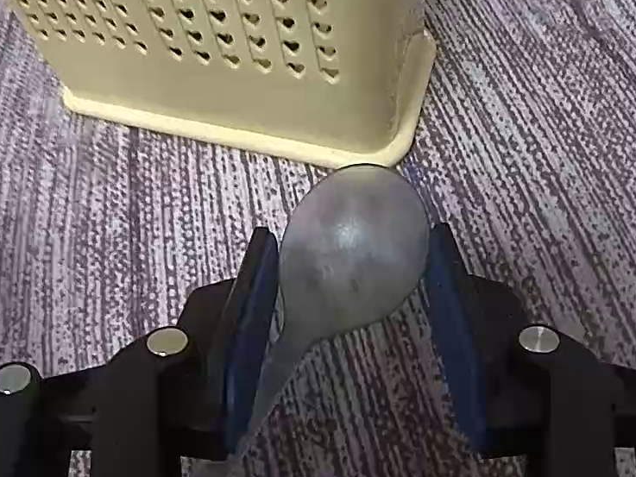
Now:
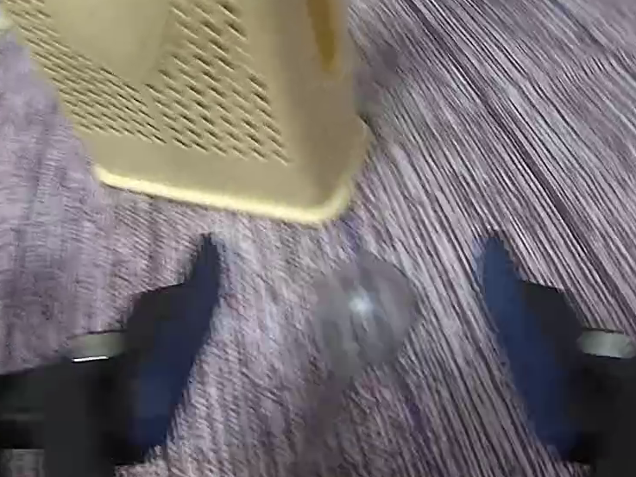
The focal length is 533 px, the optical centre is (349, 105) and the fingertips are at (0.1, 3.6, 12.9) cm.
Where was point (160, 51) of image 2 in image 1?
out of view
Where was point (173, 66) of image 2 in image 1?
out of view
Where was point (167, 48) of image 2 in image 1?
out of view
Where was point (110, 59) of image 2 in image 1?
out of view
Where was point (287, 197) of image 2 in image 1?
[332, 130]
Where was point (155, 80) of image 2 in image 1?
out of view
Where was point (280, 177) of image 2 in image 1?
[322, 100]
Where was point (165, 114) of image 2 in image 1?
[150, 7]
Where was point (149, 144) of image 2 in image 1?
[126, 53]
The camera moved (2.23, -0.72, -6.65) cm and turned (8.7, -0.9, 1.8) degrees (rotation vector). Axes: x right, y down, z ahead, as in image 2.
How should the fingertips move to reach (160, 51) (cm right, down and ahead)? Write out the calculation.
Same point in image 1: out of view, so can't triangulate
Depth by eye ≈ 16.8 cm
Right of the camera ≈ -6.3 cm
Down from the camera ≈ -1.8 cm
From the fingertips = (right, down, depth) - fingertips = (-6.3, -1.8, 16.8) - (0.1, 3.6, 12.9) = (-6.4, -5.4, 3.9) cm
Between the fingers? no
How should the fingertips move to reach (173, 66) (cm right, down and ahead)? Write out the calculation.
Same point in image 1: out of view, so can't triangulate
Depth by eye ≈ 17.3 cm
Right of the camera ≈ -6.0 cm
Down from the camera ≈ -1.3 cm
From the fingertips = (right, down, depth) - fingertips = (-6.0, -1.3, 17.3) - (0.1, 3.6, 12.9) = (-6.1, -4.9, 4.4) cm
Between the fingers? no
